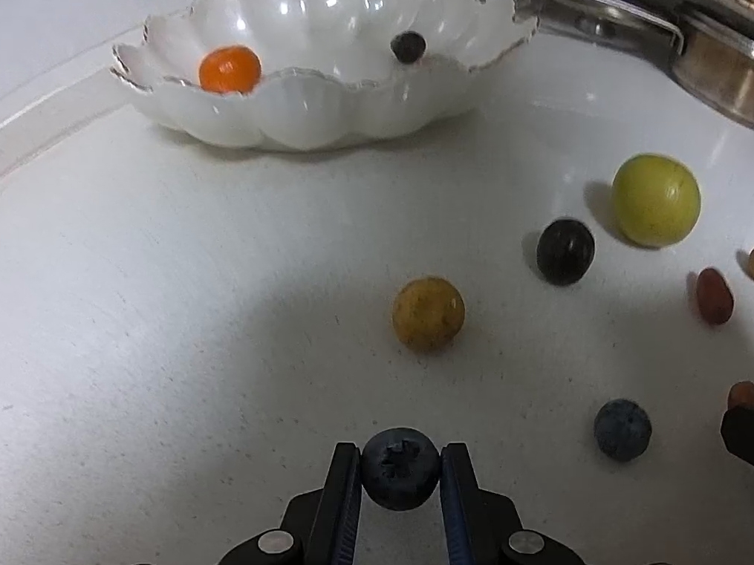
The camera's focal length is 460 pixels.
Q1. Trimming a strip off just one side edge, which side, right or left, would you crop to cut out the dark berry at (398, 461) but keep the blueberry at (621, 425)?
A1. left

Q2. If this photo were printed on thin paper and viewed from the printed side, on which side would the blueberry be: right or left?
A2. right

